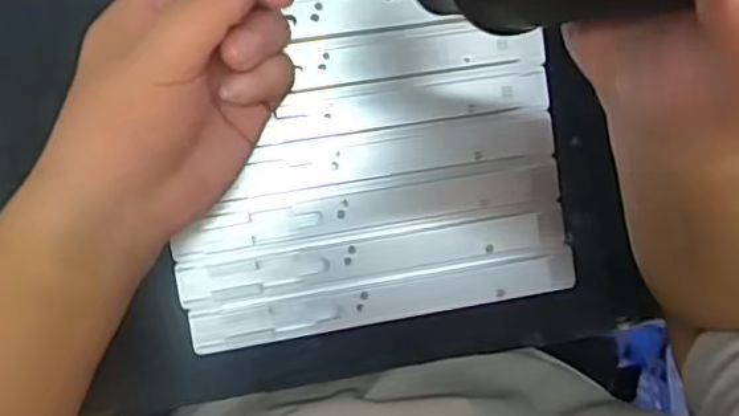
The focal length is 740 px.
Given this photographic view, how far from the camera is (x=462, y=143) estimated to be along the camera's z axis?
404mm

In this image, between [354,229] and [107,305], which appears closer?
[107,305]

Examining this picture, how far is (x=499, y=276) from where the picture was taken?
412 mm

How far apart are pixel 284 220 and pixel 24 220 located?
5.24 inches

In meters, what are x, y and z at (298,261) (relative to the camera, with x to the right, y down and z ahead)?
(-0.038, 0.029, 0.398)

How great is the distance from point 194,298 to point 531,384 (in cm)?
22.6

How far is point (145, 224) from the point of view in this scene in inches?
12.58

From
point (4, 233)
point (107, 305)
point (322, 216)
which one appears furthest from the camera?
point (322, 216)

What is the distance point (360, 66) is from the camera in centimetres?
39.2

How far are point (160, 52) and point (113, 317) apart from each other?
0.439 ft

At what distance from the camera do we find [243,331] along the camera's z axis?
399 mm

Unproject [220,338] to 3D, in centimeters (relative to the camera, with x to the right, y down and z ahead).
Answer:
(-8.0, 7.0, 39.8)

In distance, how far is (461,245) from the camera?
0.409 metres

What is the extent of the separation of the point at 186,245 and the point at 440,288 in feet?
0.460

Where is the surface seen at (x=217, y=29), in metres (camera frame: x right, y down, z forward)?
(-0.059, -0.069, 0.285)

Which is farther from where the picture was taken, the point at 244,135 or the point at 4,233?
the point at 244,135

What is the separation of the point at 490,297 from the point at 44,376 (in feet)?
0.757

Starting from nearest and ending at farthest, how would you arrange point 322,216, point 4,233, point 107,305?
point 4,233 → point 107,305 → point 322,216

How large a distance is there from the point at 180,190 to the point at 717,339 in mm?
261

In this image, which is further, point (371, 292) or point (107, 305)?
point (371, 292)

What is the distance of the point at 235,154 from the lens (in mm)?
339

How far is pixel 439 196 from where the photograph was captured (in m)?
0.403

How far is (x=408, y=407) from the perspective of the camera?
408 millimetres
